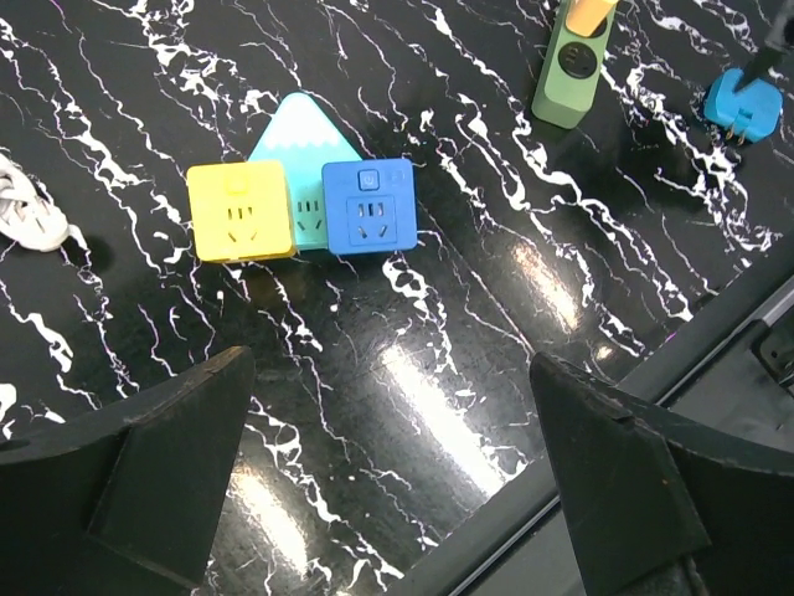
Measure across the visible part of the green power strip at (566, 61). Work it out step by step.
Actual span: about 5.0 cm
Edges: (546, 56), (600, 71)
Span in pixels = sqrt((600 - 546)^2 + (71 - 56)^2) = 56 px
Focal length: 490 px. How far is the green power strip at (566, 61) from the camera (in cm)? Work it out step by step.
Distance = focal length * actual span / span in pixels = 490 * 5.0 / 56 = 43.8 cm
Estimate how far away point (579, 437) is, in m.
0.112
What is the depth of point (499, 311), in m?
0.410
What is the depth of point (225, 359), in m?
0.130
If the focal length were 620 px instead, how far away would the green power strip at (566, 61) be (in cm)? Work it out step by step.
Distance = focal length * actual span / span in pixels = 620 * 5.0 / 56 = 55.4 cm
